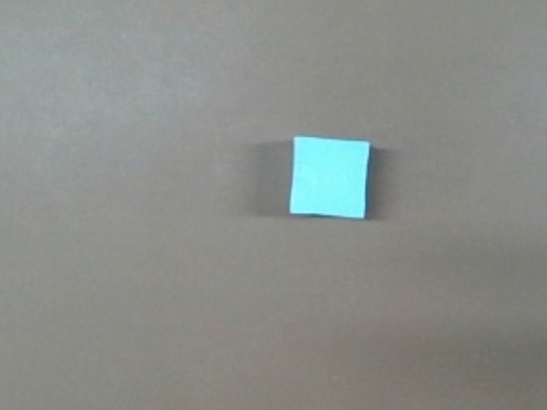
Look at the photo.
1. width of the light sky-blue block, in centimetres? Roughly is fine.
approximately 6 centimeters
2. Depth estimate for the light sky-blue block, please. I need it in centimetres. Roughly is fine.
approximately 56 centimeters
